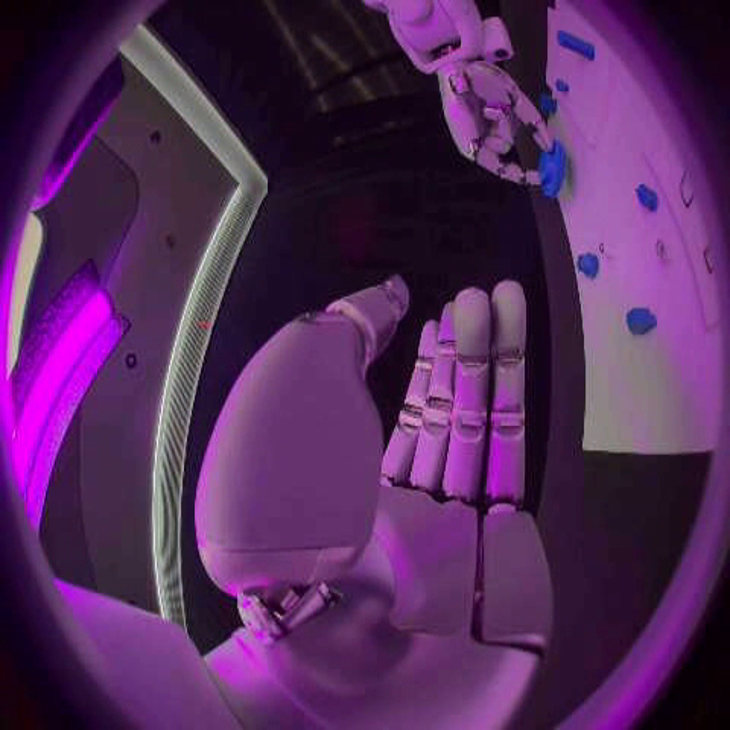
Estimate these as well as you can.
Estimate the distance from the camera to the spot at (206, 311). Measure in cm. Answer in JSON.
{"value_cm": 106.0}
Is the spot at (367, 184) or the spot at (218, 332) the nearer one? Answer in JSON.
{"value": "spot at (367, 184)"}
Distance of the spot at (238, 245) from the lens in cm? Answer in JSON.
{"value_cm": 120.8}
